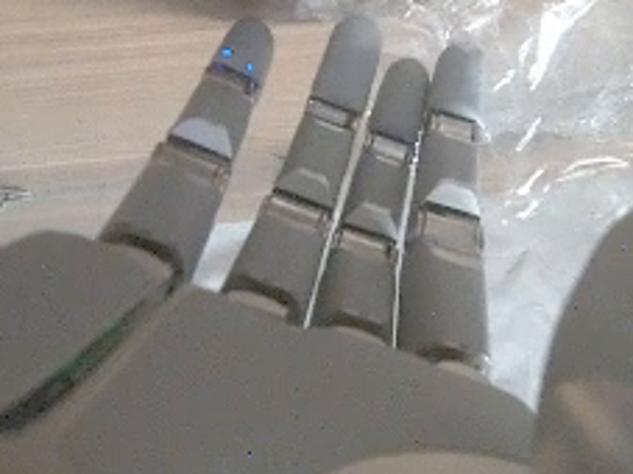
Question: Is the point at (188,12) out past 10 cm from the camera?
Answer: Yes

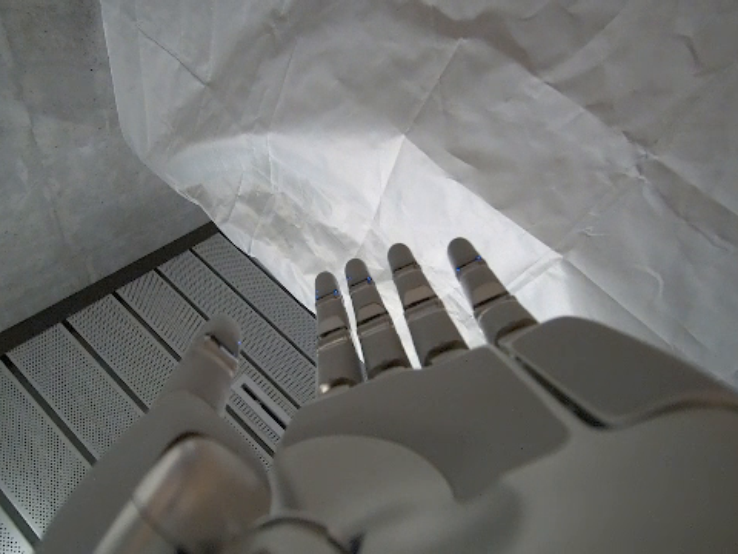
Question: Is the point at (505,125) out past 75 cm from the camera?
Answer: No

